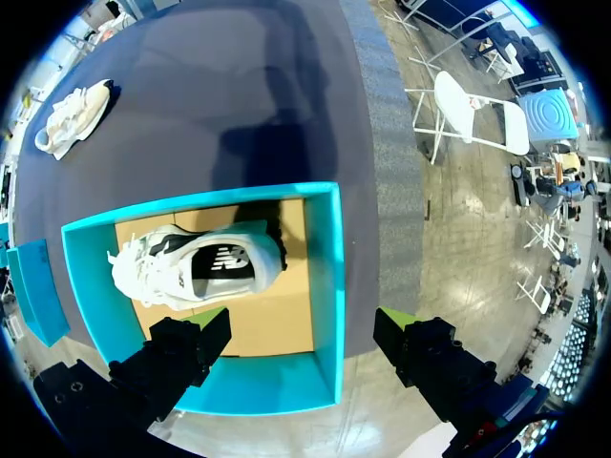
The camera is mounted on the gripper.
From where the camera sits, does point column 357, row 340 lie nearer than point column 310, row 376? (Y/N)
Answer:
N.
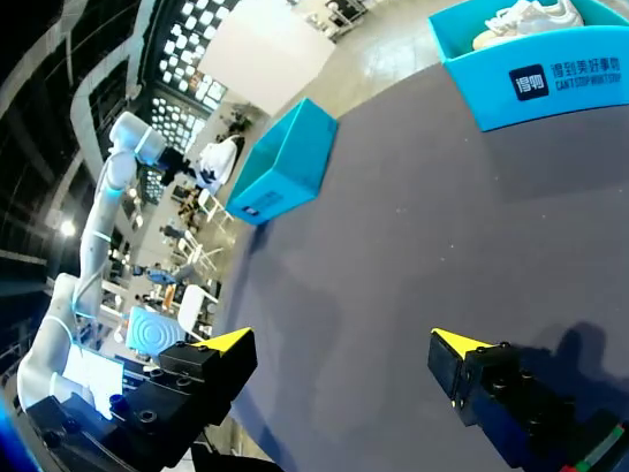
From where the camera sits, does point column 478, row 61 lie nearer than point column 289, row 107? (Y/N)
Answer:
Y.
